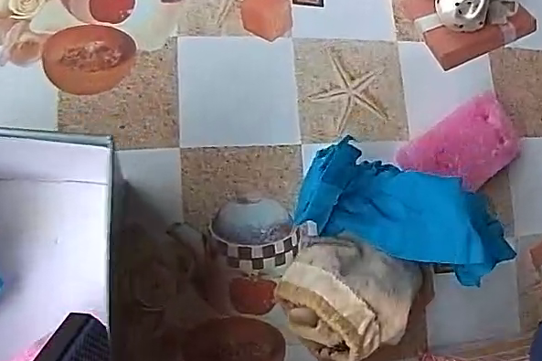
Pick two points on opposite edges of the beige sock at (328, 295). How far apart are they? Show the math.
Real size ≈ 6.6 cm
Endpoints: (279, 275), (406, 327)
Size in the image = √((406 − 279)² + (327 − 275)²) = 137 px
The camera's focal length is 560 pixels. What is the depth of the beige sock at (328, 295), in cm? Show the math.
Distance = focal length × real size ÷ size in the image = 560 × 6.6 ÷ 137 = 27.0 cm
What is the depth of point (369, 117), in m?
0.321
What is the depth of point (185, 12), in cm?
30.1
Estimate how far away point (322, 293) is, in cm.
25.2
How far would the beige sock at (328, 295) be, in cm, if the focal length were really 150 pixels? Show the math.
Distance = focal length × real size ÷ size in the image = 150 × 6.6 ÷ 137 = 7.2 cm
